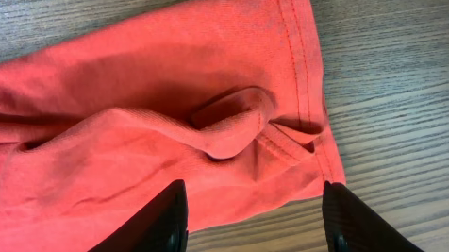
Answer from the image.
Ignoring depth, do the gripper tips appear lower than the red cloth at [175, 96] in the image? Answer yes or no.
yes

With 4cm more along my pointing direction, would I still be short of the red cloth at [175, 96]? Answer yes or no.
yes

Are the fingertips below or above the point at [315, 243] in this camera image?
above

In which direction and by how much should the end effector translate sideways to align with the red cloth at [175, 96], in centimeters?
left by 5.0cm

